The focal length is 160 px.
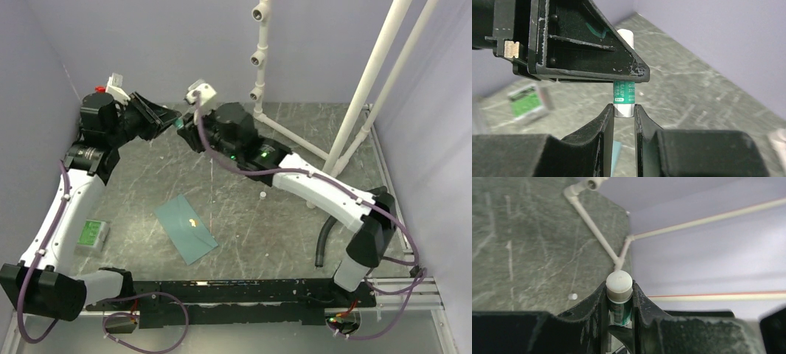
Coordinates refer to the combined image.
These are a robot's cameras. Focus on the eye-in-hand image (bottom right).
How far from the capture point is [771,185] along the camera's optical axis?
2.126ft

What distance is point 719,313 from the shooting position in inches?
6.59

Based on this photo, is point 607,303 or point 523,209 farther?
point 523,209

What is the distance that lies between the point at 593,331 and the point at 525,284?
1.351 feet

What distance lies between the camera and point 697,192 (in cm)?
78.7

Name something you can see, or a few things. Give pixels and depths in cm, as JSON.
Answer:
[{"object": "glue stick", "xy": [619, 302], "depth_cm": 11.7}]

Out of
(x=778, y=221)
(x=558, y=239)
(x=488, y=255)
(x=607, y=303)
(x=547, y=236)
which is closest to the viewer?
(x=607, y=303)

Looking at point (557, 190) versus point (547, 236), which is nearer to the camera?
point (547, 236)

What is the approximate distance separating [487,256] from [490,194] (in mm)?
145

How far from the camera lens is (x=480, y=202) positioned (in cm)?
34.3

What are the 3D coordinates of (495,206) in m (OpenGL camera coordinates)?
(-0.309, 0.139, -0.366)

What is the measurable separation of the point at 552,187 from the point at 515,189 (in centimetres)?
12.3

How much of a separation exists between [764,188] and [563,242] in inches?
32.68

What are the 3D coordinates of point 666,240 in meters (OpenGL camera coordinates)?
(0.205, 0.142, -0.863)

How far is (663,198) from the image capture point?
2.720ft

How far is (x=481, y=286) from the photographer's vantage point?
1.083ft

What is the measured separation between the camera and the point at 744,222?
0.69m

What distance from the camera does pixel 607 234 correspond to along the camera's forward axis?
2.420 feet
